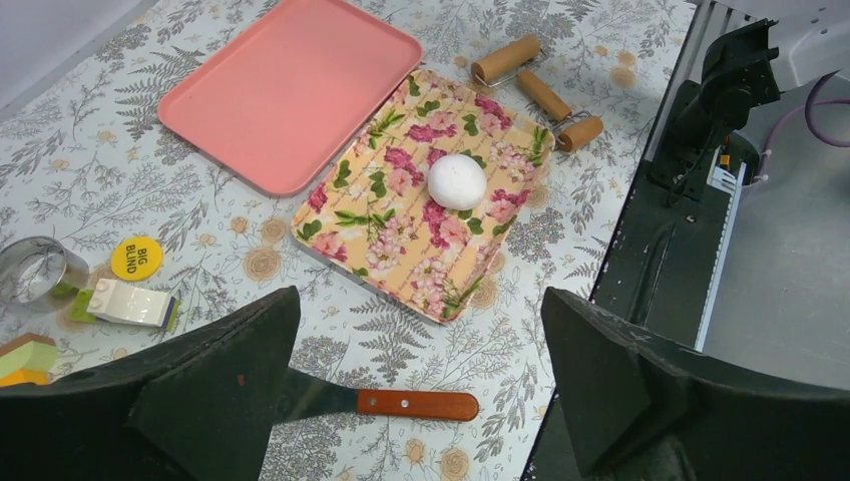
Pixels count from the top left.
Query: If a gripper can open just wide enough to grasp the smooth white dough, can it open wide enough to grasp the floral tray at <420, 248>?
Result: No
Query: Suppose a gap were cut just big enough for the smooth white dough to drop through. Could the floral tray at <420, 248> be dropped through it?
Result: No
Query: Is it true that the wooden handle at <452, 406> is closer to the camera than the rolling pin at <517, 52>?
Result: Yes
